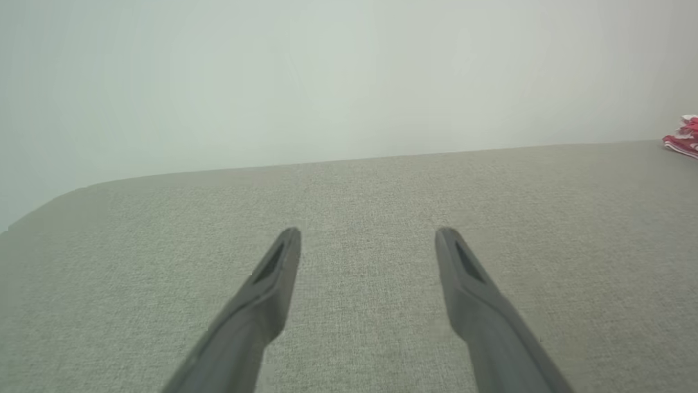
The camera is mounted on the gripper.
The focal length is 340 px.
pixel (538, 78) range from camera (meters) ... 0.601
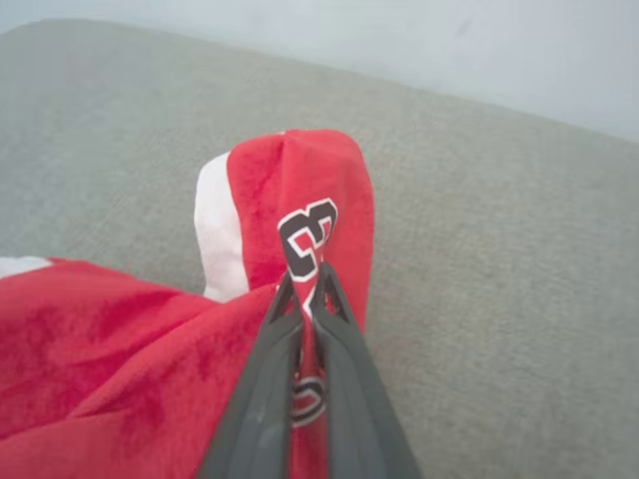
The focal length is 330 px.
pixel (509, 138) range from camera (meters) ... 0.210
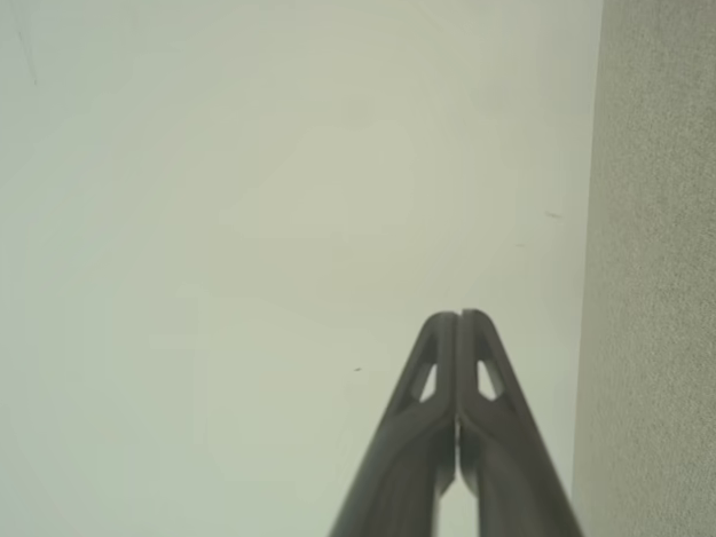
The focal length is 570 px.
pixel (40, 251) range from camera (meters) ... 0.651
